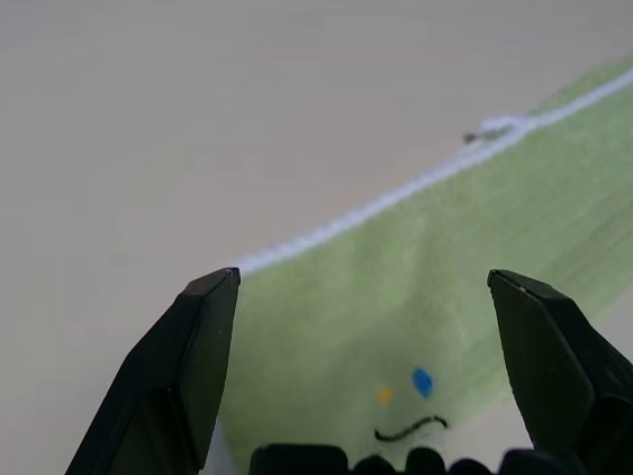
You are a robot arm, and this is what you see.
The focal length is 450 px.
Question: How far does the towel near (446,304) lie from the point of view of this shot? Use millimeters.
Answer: 217

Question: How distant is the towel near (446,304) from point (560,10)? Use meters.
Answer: 0.358

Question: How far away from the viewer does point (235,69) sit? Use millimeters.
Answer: 329

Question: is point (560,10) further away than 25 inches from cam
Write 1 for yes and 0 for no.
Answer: 0

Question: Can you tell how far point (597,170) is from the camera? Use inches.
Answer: 11.1

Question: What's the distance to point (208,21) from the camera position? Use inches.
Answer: 14.4

